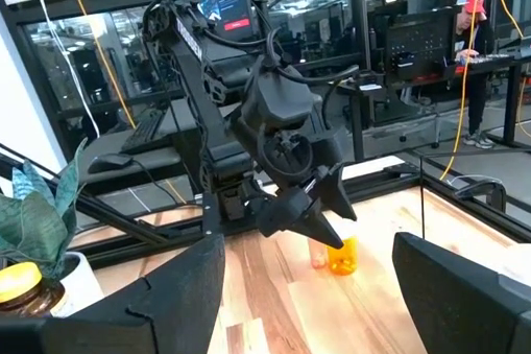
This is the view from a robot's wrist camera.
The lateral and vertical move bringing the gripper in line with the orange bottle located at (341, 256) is 67 millimetres right and 183 millimetres down.
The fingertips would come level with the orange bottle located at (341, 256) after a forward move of 288 millimetres.
